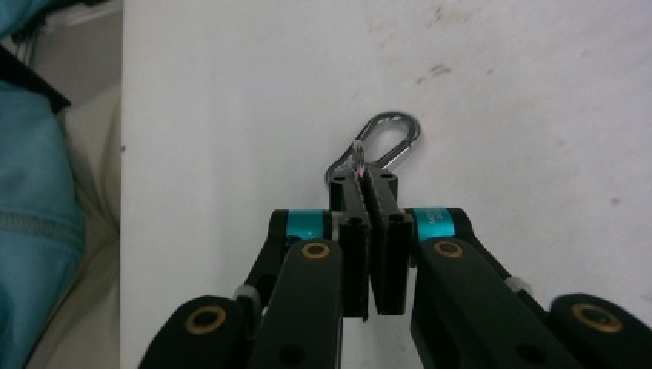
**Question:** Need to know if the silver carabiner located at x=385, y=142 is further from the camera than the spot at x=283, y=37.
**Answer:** no

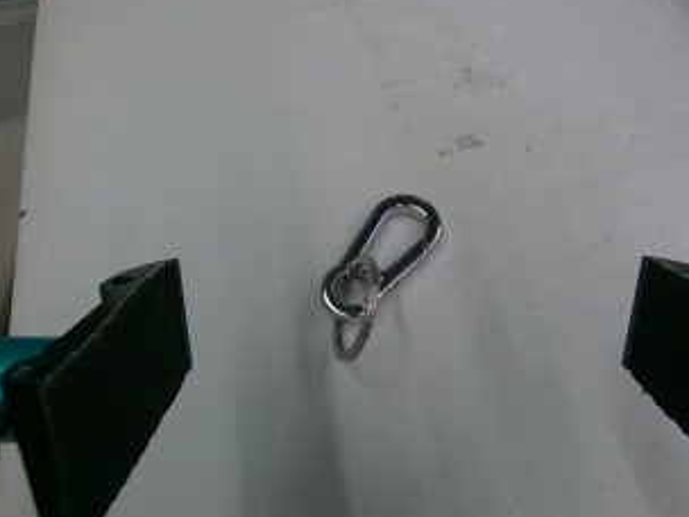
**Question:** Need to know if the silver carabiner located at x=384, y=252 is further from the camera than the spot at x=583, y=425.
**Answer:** yes

